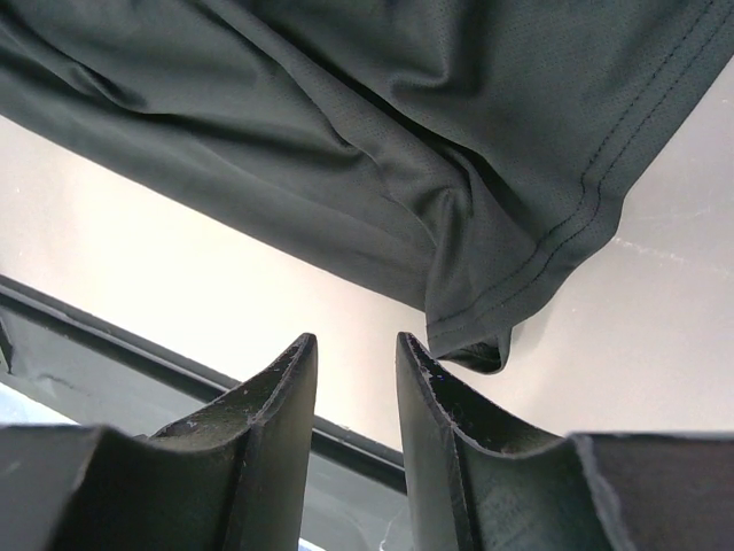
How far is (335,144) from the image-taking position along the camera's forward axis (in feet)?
0.659

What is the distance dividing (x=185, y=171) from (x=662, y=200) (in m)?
0.224

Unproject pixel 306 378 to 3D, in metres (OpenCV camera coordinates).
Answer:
(-0.015, 0.025, 0.116)

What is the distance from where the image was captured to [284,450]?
86 mm

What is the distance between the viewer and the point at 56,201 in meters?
0.295

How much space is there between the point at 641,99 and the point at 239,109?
0.547ft

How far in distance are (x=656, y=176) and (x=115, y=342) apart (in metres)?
0.374

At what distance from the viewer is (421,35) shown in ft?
0.543

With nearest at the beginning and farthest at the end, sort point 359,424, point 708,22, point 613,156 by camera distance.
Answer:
point 708,22 < point 613,156 < point 359,424

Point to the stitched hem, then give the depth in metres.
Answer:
(505, 311), 0.178 metres

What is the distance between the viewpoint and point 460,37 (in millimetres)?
159

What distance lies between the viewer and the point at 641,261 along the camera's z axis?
7.14 inches

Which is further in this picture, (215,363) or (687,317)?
(215,363)

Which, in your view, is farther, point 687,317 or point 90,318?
point 90,318

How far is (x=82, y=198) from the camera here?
0.936 feet

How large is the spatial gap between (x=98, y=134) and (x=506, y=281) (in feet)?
0.763

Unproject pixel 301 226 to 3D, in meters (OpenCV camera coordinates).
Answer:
(-0.034, -0.027, 0.231)

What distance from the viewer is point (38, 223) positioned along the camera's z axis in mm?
315
